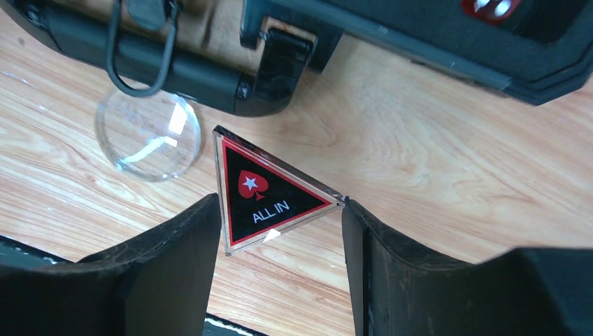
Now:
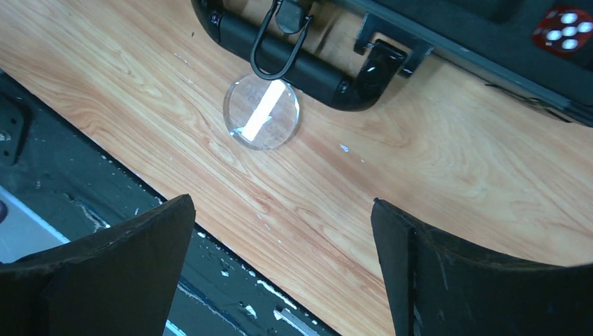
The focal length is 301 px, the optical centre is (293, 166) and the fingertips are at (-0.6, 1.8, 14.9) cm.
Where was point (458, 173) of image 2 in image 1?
[396, 164]
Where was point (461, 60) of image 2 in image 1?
[381, 43]
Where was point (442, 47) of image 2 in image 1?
[354, 30]
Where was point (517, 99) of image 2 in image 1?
[449, 76]
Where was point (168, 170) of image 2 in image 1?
[51, 223]
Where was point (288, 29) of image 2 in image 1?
[150, 24]
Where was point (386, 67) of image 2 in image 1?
[290, 61]
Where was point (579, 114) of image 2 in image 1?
[521, 93]
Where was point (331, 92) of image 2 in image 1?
[231, 97]
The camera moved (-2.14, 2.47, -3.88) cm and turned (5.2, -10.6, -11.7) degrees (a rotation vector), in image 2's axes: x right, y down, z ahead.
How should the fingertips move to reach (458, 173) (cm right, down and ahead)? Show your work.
In image 1: (396, 164)
Lens distortion: small
Without the rotation = (396, 164) rotated by (-5.2, 10.6, 11.7) degrees = (459, 221)
Shift in y = 221 − 173 = 48 px
Pixels from centre = 221 − 166 = 55 px
Depth = (focal length × move down − pixels from centre × move ahead) ÷ shift = (301 × 2.47 − 55 × (-3.88)) ÷ 48 = (743.47 − (-213.4)) ÷ 48 = 956.87 ÷ 48 = 19.9 cm
Right of the camera = (x − centre x) × depth ÷ focal length = (458 − 293) × 19.9 ÷ 301 = 10.9 cm
Down from the camera = (y − centre y) × depth ÷ focal length = (173 − 166) × 19.9 ÷ 301 = 0.5 cm
From the fingertips = (right, down, depth) − fingertips = (10.9, 0.5, 19.9) − (-0.6, 1.8, 14.9) = (11.5, -1.3, 5.0) cm
Between the fingers? no
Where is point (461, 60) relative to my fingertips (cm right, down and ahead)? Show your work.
In image 1: (381, 43)
Lens distortion: small
Without the rotation = (381, 43) rotated by (-5.2, 10.6, 11.7) degrees = (464, 92)
Shift in y = 92 − 60 = 32 px
Pixels from centre = 92 − 166 = -74 px
Depth = (focal length × move down − pixels from centre × move ahead) ÷ shift = (301 × 2.47 − (-74) × (-3.88)) ÷ 32 = (743.47 − 287.12) ÷ 32 = 456.35 ÷ 32 = 14.3 cm
Right of the camera = (x − centre x) × depth ÷ focal length = (461 − 293) × 14.3 ÷ 301 = 8.0 cm
Down from the camera = (y − centre y) × depth ÷ focal length = (60 − 166) × 14.3 ÷ 301 = -5.0 cm
From the fingertips = (right, down, depth) − fingertips = (8.0, -5.0, 14.3) − (-0.6, 1.8, 14.9) = (8.6, -6.8, -0.6) cm
Between the fingers? no
